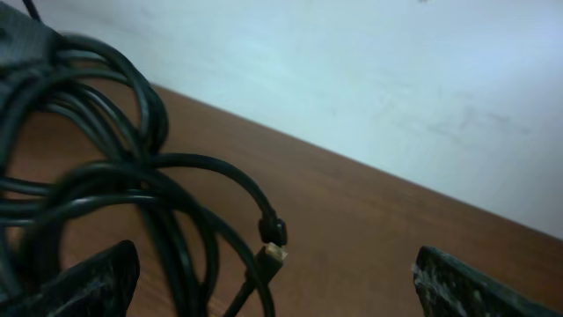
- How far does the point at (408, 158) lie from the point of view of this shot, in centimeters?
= 58.4
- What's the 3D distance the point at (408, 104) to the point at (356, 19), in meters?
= 0.177
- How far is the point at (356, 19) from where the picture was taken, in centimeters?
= 47.6
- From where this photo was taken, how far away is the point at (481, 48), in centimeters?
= 43.3
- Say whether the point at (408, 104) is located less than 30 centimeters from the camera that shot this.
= No
